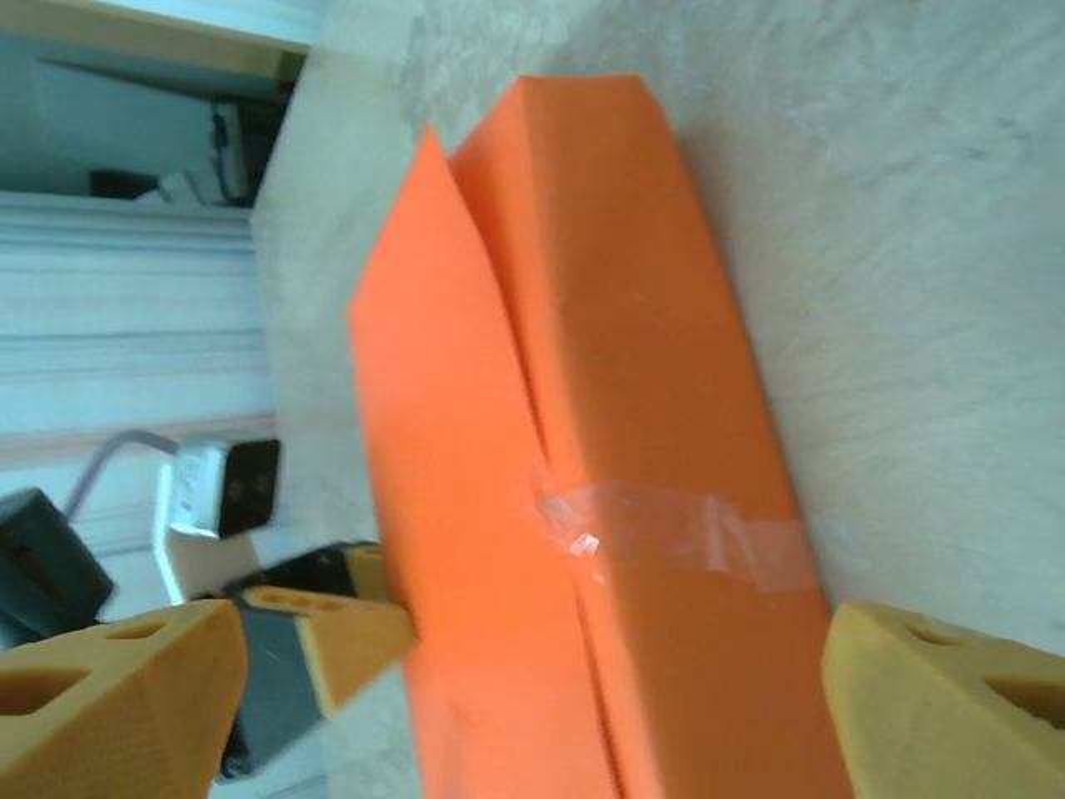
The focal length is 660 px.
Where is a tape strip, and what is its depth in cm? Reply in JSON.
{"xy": [608, 520], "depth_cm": 15.0}
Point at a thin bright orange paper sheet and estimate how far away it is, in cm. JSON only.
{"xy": [601, 570], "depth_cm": 14.7}
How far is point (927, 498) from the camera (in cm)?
15.3
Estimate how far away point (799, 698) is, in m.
0.154
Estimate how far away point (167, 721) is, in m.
0.076
